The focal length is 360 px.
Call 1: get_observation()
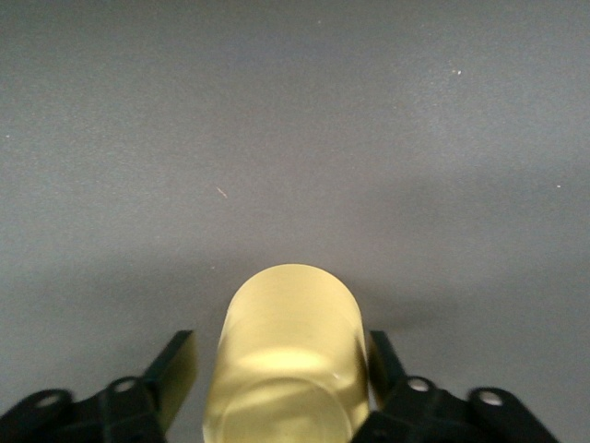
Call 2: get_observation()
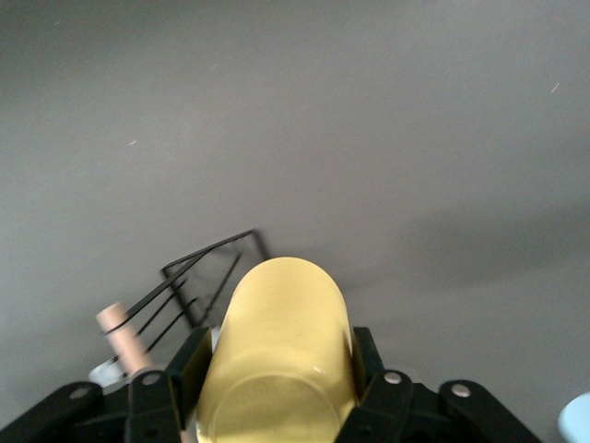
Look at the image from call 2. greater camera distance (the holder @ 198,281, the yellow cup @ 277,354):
the holder
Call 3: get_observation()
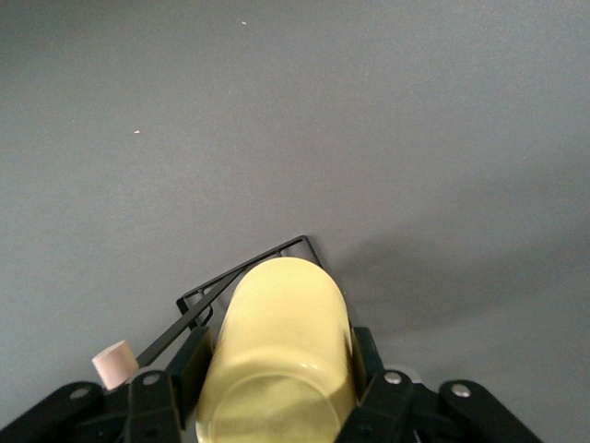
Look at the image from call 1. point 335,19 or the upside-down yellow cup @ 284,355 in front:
the upside-down yellow cup @ 284,355
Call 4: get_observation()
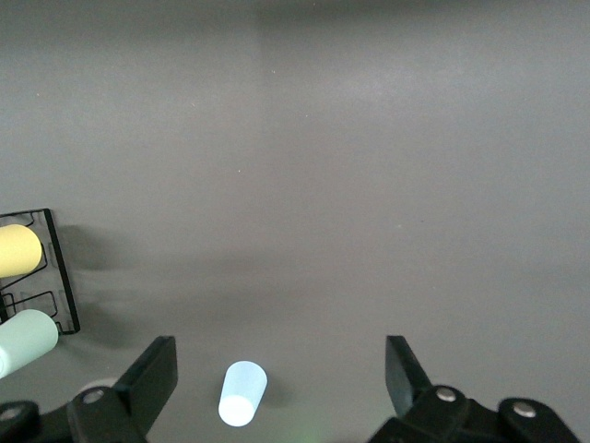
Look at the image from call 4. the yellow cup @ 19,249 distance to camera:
51 cm
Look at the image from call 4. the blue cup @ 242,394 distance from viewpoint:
56 cm
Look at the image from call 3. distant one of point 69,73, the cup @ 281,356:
point 69,73
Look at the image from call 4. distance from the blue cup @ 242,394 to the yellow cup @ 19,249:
39 cm
